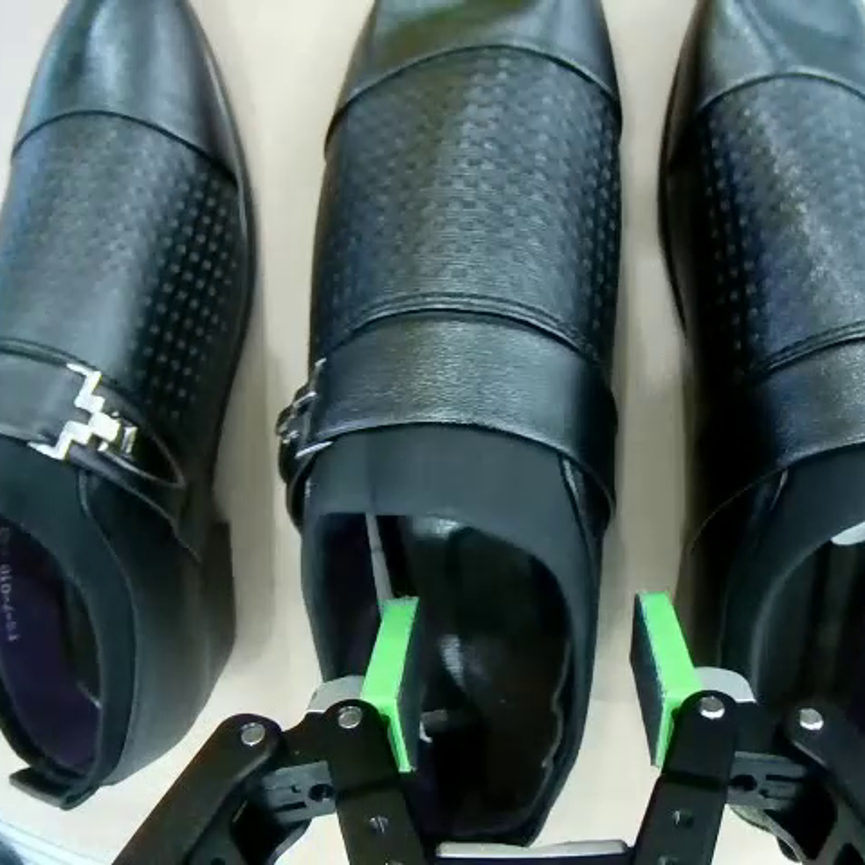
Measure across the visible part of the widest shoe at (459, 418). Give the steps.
True size: about 7.2 cm
Endpoints: (285, 415), (615, 422)
Size in pixels = sqrt((615 - 285)^2 + (422 - 415)^2) = 330 px
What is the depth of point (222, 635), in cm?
21.7
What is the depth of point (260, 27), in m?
0.177
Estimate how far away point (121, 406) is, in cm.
14.3
